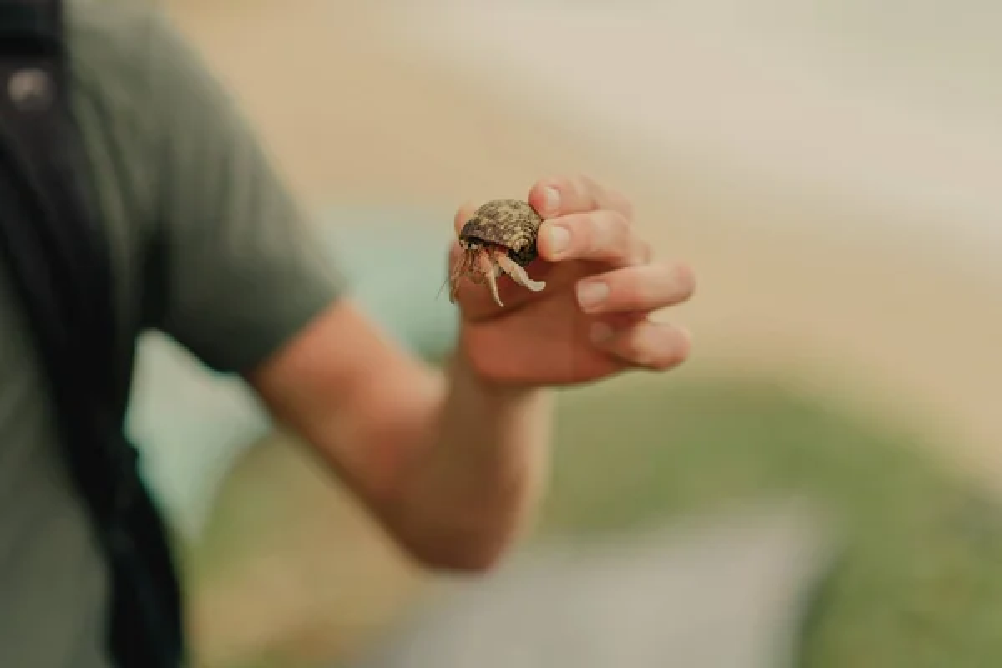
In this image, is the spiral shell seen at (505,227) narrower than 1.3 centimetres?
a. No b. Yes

a. No

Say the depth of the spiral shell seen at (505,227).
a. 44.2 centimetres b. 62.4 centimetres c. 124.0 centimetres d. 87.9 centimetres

b. 62.4 centimetres

